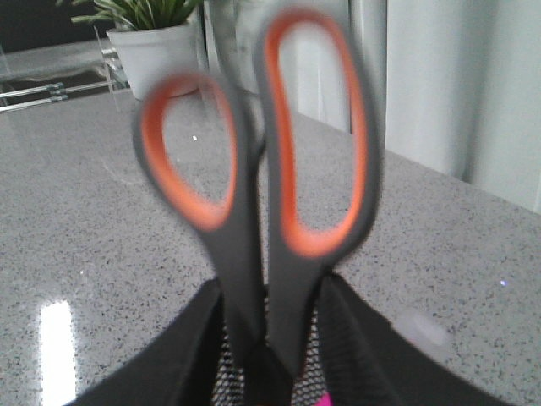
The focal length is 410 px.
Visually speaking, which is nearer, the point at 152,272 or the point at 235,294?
the point at 235,294

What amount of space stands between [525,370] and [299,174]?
0.982 ft

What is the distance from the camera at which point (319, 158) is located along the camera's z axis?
0.518 metres

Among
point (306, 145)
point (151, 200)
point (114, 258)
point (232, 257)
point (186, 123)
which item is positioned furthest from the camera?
point (186, 123)

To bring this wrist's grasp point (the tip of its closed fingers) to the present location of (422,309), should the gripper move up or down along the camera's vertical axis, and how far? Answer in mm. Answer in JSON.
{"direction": "down", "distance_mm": 45}

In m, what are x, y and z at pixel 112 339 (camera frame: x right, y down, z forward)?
(-0.104, 0.094, 0.269)

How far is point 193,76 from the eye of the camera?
14.7 centimetres

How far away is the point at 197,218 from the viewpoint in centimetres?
10.4

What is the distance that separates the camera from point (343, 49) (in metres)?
0.176

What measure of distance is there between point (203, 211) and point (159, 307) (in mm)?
212

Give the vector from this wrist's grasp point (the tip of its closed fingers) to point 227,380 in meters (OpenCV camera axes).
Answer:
(-0.015, 0.025, 0.010)

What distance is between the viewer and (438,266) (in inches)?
12.34

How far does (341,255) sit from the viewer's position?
10.5 cm

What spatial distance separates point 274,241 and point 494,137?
380 mm

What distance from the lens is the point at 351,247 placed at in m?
0.106

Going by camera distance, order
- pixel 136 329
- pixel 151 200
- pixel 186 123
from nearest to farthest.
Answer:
pixel 136 329 < pixel 151 200 < pixel 186 123

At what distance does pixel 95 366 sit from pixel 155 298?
0.063 meters

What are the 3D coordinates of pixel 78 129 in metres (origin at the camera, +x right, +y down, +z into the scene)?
(-0.333, -0.110, 0.711)

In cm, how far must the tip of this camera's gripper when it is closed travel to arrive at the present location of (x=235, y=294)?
1.9

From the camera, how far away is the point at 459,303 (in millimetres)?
278

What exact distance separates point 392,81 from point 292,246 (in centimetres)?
42.3

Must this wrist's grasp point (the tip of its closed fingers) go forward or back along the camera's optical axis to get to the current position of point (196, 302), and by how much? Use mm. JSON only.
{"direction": "back", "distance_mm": 21}

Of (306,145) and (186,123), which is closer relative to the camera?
(306,145)

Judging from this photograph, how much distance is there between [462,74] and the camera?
409mm

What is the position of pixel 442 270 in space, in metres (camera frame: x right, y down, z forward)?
(0.126, 0.056, 0.310)

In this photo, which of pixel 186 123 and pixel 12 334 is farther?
pixel 186 123

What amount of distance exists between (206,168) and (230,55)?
448 millimetres
